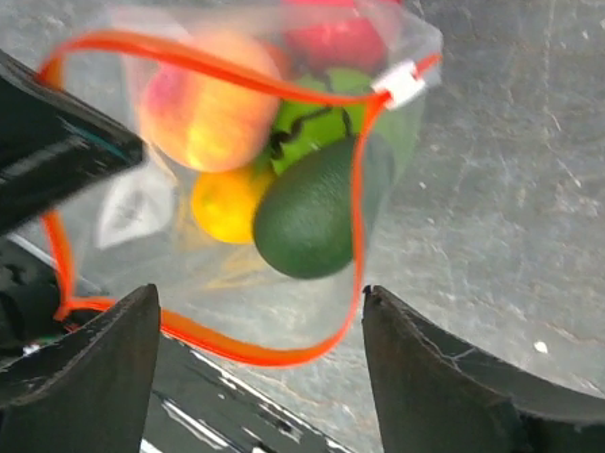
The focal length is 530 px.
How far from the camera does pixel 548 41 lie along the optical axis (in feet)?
1.134

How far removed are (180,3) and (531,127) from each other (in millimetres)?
295

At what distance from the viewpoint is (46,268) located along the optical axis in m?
0.528

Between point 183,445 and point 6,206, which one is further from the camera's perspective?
point 183,445

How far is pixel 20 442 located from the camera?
63 millimetres

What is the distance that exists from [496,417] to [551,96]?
329 mm

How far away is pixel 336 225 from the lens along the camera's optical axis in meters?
0.257

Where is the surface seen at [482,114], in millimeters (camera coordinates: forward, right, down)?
(365, 121, -76)

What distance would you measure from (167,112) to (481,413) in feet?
0.782

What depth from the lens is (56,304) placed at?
0.499 meters

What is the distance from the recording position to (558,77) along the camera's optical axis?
346 millimetres

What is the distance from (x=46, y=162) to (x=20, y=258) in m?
0.408

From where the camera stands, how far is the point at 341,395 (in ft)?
1.396

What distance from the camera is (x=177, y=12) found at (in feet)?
1.456

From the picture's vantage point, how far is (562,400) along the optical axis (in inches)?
2.88

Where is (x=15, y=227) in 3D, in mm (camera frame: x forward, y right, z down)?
(187, -106, 0)

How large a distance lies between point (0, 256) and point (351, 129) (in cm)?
44.8

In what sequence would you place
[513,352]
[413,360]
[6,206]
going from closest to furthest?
[413,360] < [6,206] < [513,352]

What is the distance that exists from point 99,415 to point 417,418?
2.33 inches

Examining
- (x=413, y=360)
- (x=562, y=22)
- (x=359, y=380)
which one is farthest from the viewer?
(x=359, y=380)

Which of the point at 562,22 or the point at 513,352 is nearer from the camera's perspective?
the point at 562,22

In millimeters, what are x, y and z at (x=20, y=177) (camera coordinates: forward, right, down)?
(185, -102, -18)

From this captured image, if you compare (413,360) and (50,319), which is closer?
(413,360)
